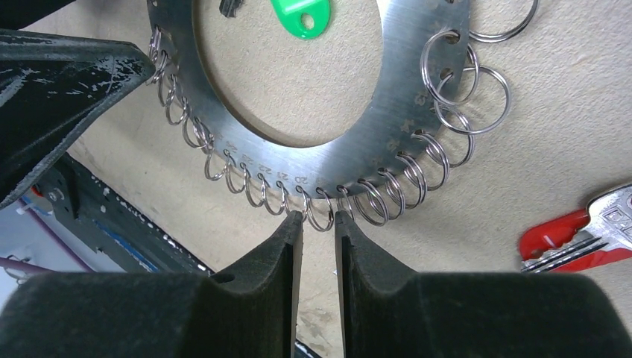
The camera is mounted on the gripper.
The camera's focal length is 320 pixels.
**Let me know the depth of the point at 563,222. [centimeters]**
Approx. 11.3 centimeters

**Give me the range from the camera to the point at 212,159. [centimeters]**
Approx. 19.3 centimeters

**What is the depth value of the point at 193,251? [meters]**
Approx. 0.263 meters

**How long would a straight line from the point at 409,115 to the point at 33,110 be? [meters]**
Approx. 0.128 meters

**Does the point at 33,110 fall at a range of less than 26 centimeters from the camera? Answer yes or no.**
Yes

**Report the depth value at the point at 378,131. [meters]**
Approx. 0.129 meters

